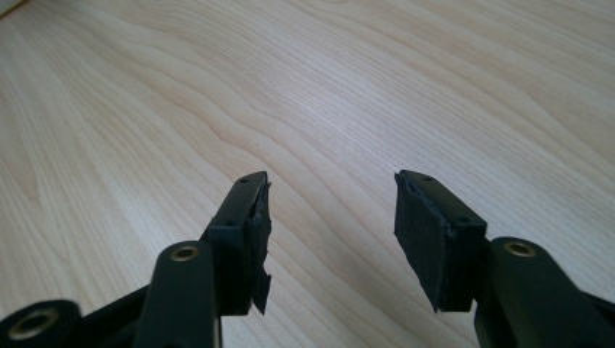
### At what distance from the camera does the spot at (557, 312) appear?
0.050 meters.

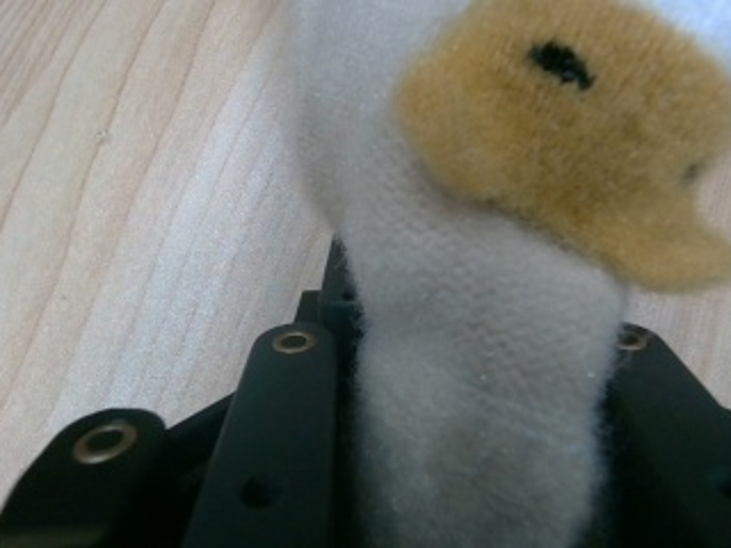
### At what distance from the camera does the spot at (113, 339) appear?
0.112 meters.

